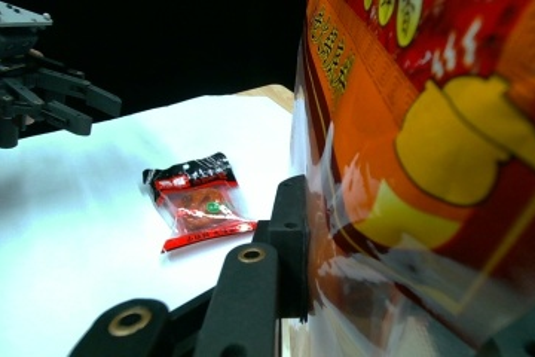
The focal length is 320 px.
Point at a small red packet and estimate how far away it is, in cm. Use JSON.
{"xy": [193, 188], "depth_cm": 42.4}
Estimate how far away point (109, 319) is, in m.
0.064
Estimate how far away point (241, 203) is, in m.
0.428
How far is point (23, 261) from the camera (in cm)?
34.9
